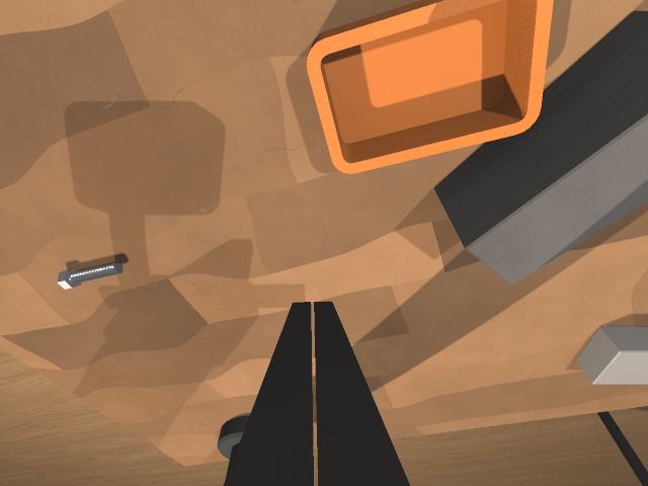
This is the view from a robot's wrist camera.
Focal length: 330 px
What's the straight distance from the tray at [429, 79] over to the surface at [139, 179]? 16.8 centimeters
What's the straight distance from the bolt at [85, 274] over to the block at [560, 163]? 28.3 centimeters
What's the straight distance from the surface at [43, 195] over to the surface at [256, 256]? 13.4 centimeters
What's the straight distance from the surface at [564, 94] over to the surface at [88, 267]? 30.4 centimeters
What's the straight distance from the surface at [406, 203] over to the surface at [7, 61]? 21.5 centimeters
